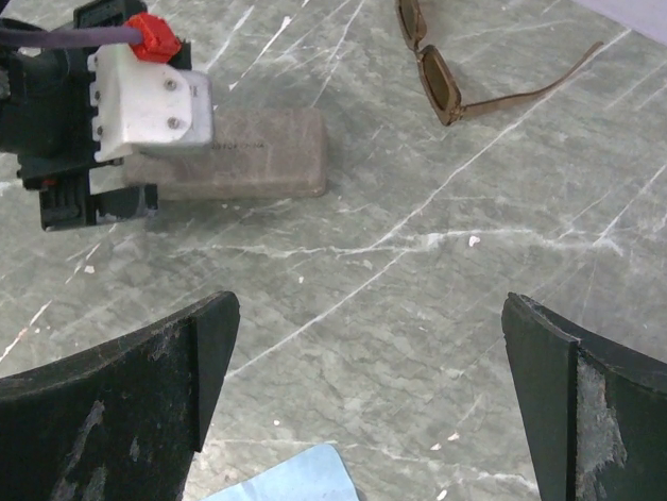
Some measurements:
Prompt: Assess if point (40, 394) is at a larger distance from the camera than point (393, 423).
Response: Nope

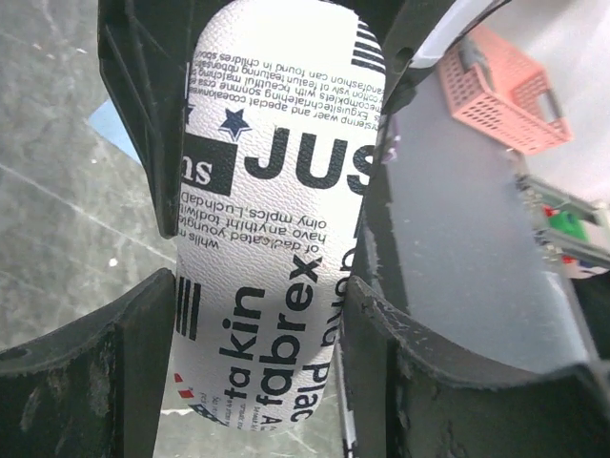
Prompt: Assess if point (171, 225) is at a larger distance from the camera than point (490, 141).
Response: Nope

